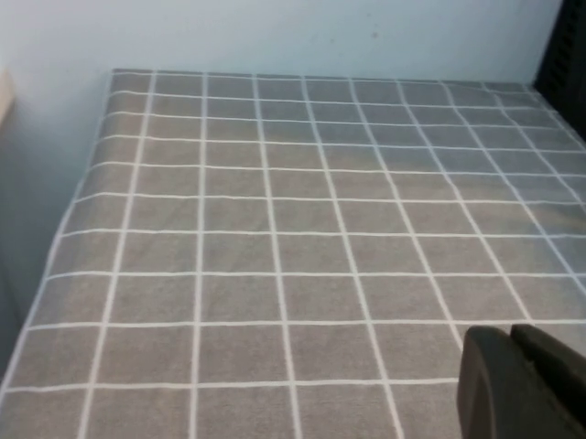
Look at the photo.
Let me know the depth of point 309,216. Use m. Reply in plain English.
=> From the lens, point 309,216 is about 0.412 meters away.
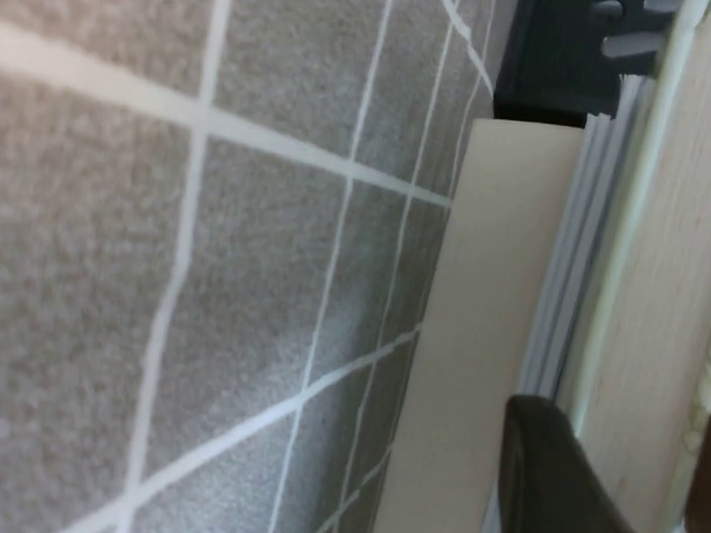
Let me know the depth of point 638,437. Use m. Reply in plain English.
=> From the lens, point 638,437 is about 0.126 meters away.
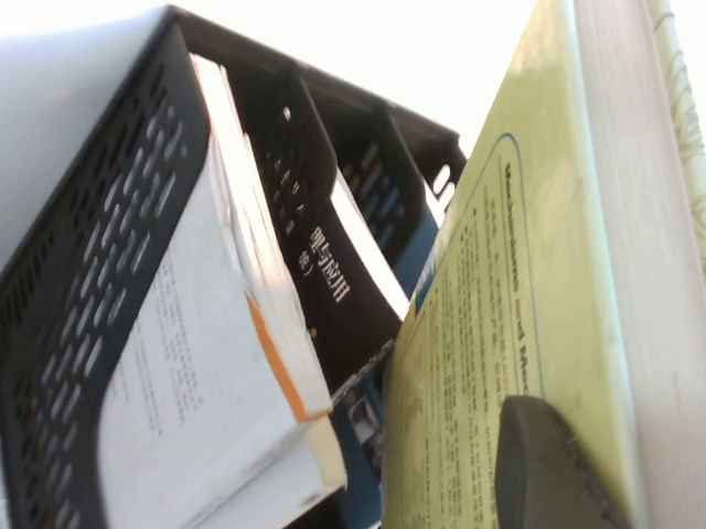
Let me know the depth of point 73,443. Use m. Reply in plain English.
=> From the lens, point 73,443 is about 0.381 meters away.
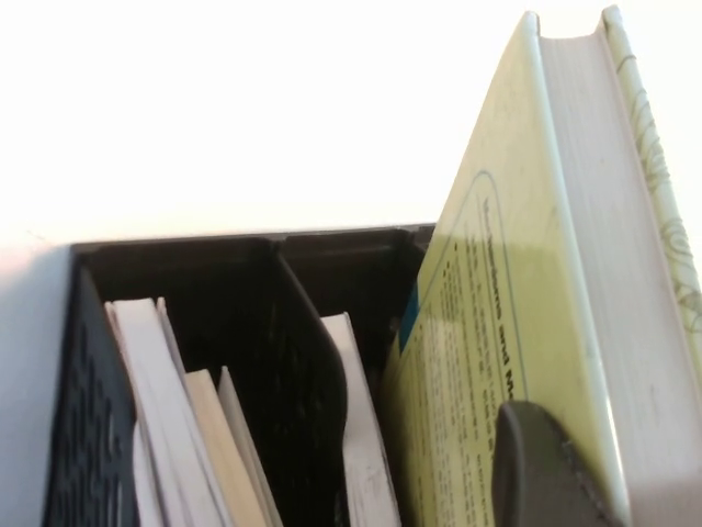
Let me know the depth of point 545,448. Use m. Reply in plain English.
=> From the lens, point 545,448 is about 0.089 meters away.
